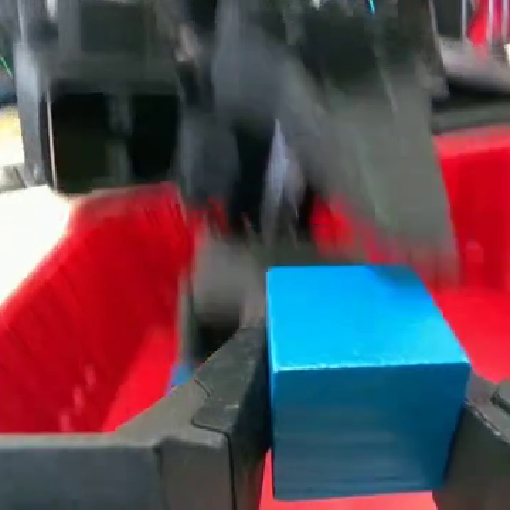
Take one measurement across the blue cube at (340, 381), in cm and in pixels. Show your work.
Real size ≈ 3.0 cm
Edges: (271, 384), (468, 378)
Size in pixels = √((468 − 271)² + (384 − 378)²) = 197 px
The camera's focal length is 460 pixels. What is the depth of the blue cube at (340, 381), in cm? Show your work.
Distance = focal length × real size ÷ size in pixels = 460 × 3.0 ÷ 197 = 7.0 cm
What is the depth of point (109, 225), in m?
0.575
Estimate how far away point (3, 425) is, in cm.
38.5
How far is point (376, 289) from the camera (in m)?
0.087
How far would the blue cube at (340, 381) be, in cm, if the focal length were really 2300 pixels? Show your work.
Distance = focal length × real size ÷ size in pixels = 2300 × 3.0 ÷ 197 = 35.0 cm
